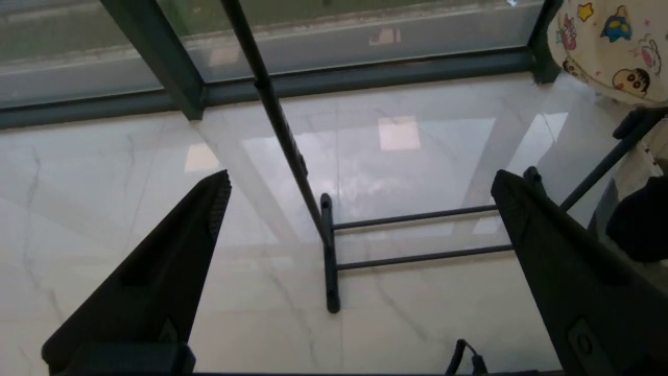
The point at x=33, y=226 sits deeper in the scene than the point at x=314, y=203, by 0.51m.
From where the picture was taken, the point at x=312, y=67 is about 1.45m away.
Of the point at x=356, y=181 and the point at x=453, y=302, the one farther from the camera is the point at x=356, y=181.
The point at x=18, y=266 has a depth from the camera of 1.23m.
